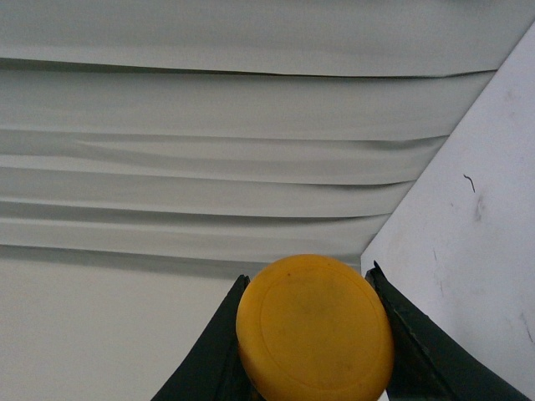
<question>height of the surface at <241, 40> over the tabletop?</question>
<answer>It's 28.0 centimeters up.</answer>
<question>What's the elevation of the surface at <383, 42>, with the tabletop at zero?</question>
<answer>It's 14.4 centimeters up.</answer>
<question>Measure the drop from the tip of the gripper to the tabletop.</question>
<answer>The tips are 23.7 centimeters up.</answer>
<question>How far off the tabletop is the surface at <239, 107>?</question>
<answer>Its height is 28.7 centimeters.</answer>
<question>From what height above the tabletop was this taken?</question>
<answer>It's 24.5 centimeters up.</answer>
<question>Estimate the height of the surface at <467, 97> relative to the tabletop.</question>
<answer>Its height is 1.5 centimeters.</answer>
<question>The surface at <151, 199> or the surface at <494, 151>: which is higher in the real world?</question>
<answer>It's the surface at <151, 199>.</answer>
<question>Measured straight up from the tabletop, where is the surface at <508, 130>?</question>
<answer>Its height is 0.0 centimeters.</answer>
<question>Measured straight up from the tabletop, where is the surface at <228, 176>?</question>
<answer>It's 31.3 centimeters up.</answer>
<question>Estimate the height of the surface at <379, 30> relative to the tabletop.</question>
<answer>It's 15.1 centimeters up.</answer>
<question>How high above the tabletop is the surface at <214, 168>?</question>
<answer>Its height is 33.3 centimeters.</answer>
